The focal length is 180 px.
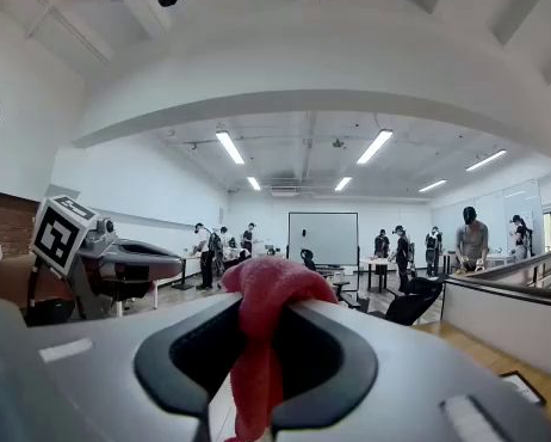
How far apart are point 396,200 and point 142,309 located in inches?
292.28

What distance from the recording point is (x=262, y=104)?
42.78 inches

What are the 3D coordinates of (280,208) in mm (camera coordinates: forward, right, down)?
(5667, 172, -395)

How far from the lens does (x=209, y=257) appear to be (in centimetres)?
372.3

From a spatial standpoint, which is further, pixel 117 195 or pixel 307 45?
pixel 117 195

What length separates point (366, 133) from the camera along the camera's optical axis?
371.6 cm

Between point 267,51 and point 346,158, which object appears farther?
point 346,158

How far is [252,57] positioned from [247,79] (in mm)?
228

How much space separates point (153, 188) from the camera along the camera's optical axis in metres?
3.130

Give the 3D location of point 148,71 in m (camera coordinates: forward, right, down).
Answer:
(1.098, -1.144, -1.361)

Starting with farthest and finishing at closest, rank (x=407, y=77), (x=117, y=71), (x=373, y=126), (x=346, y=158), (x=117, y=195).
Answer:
(x=346, y=158) → (x=373, y=126) → (x=117, y=195) → (x=117, y=71) → (x=407, y=77)

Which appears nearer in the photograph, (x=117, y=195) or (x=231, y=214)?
(x=117, y=195)

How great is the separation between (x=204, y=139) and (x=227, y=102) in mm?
2995

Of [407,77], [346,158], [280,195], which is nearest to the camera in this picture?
[407,77]

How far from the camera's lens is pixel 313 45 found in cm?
96.5

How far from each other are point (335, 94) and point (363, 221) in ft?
17.665

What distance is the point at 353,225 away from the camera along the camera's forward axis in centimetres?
301.7

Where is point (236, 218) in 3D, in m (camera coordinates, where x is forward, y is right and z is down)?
(5.801, -1.268, -0.093)

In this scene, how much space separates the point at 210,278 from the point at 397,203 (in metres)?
6.257

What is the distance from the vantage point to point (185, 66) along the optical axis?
105.3 cm

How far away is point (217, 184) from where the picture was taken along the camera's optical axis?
5.729 meters

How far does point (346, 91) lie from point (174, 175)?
3983 millimetres

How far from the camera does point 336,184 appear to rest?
18.212 ft
